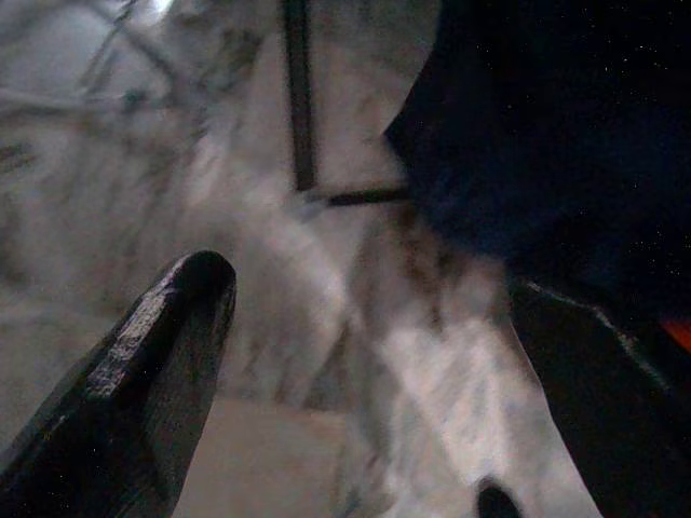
**Question:** Of the surface at (204,286) and the surface at (221,70), which is a longer way from the camera? Answer in JSON.
**Answer:** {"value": "surface at (221,70)"}

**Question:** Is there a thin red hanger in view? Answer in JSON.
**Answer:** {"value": false}

**Question:** Where in the image do you see the floor, and how far from the camera (in centimeters)? Answer in JSON.
**Answer:** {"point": [324, 270], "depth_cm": 78.0}

